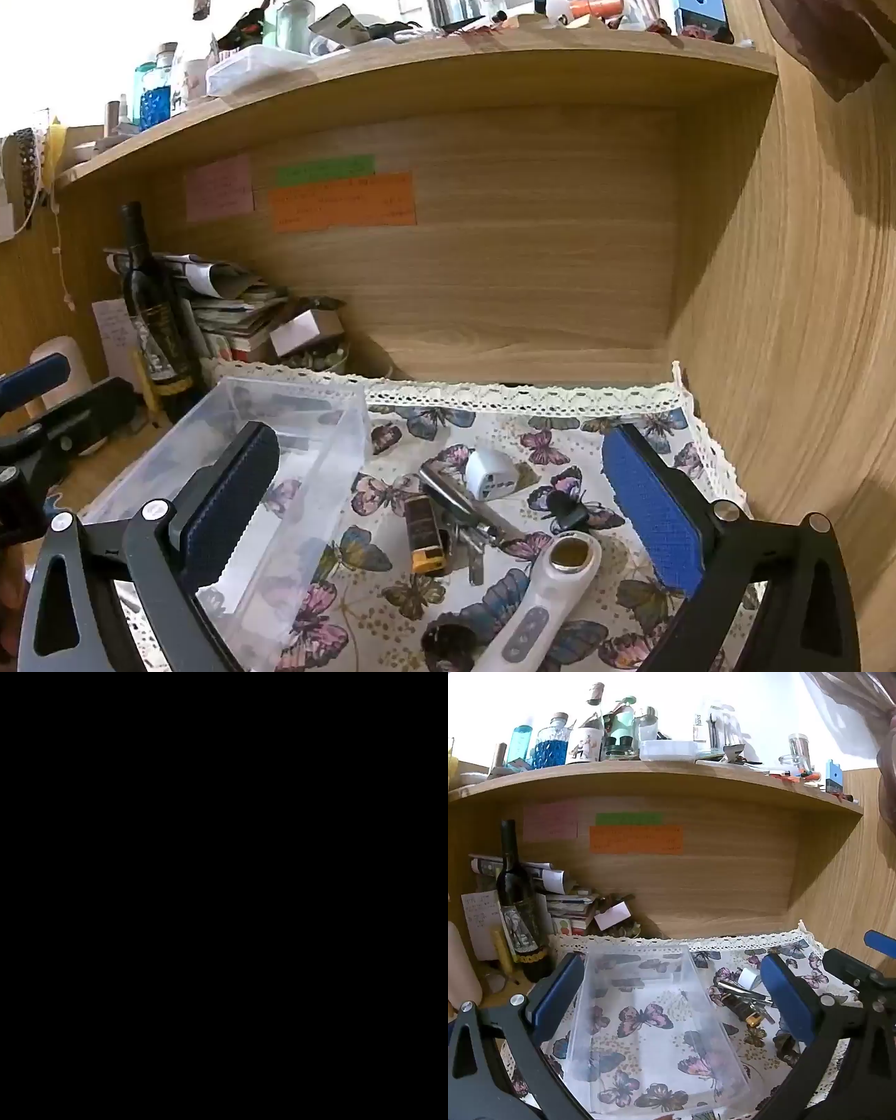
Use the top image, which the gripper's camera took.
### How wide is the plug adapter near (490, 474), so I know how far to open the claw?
4.6cm

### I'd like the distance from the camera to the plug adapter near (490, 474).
29.4cm

